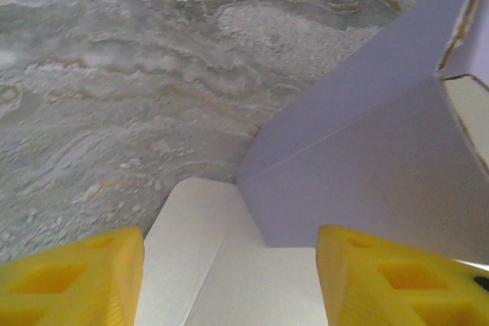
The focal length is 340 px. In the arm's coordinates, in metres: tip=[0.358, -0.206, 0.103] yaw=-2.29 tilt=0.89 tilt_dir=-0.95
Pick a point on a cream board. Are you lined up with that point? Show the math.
Cream board: pixel (211, 274)
Where the gripper would land if lowered vertically: (182, 256)
Gap right in the image ≈ 0.015 m
Gap up in the image ≈ -0.008 m
Image right, in the arm's axes = (cos(yaw), sin(yaw)) = (cos(-2.29), sin(-2.29)) = (-0.659, -0.752)
Image up, in the arm's axes = (-sin(yaw), cos(yaw)) = (0.752, -0.659)
Move = gap right · image right + gap up · image up = 0.015 · (-0.659, -0.752) + (-0.008) · (0.752, -0.659) = (-0.016, -0.006) m
Goal = tip + move = (0.358, -0.206) + (-0.016, -0.006) = (0.342, -0.212) m
Length of the move = √((-0.016)² + (-0.006)²) = 0.017 m
Lined up (within 0.02 m)? 0.017 < 0.02, so yes
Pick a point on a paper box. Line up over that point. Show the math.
Paper box: pixel (385, 152)
Where the gripper would land if lowered vertically: (182, 256)
Gap right in the image ≈ 0.038 m
Gap up in the image ≈ 0.024 m
Image right, in the arm's axes = (cos(yaw), sin(yaw)) = (cos(-2.29), sin(-2.29)) = (-0.659, -0.752)
Image up, in the arm's axes = (-sin(yaw), cos(yaw)) = (0.752, -0.659)
Move = gap right · image right + gap up · image up = 0.038 · (-0.659, -0.752) + 0.024 · (0.752, -0.659) = (-0.007, -0.044) m
Goal = tip + move = (0.358, -0.206) + (-0.007, -0.044) = (0.351, -0.250) m
Length of the move = √((-0.007)² + (-0.044)²) = 0.045 m
Already lined up (within 0.02 m)? 0.045 ≥ 0.02, so no
